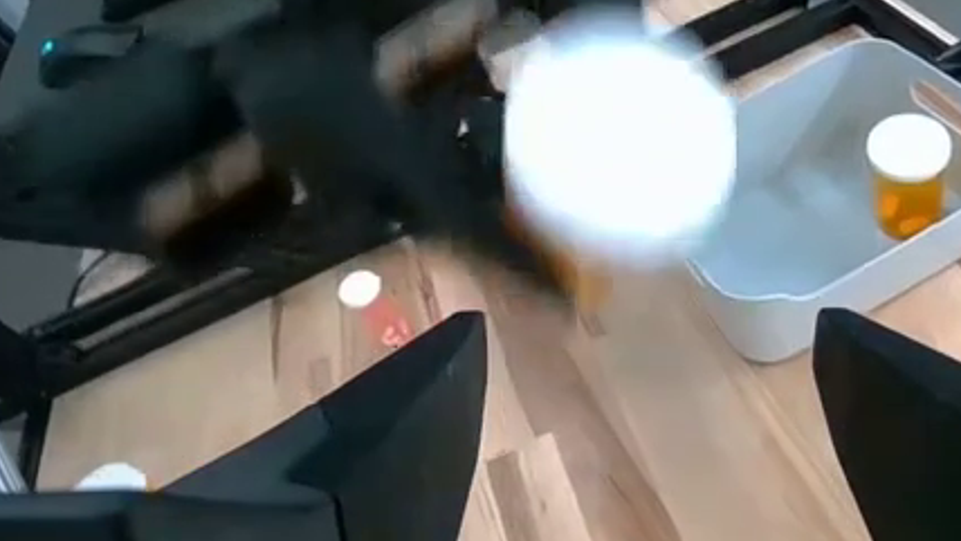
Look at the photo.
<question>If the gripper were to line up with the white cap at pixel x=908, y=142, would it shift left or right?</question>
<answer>right</answer>
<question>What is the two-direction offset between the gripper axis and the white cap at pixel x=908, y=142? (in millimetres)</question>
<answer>right by 175; down by 54</answer>
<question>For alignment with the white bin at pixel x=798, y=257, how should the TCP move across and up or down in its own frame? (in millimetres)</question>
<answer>right by 124; down by 137</answer>
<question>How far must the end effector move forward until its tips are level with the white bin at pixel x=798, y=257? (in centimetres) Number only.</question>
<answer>33.9</answer>
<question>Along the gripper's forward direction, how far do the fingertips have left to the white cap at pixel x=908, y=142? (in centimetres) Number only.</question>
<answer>31.8</answer>
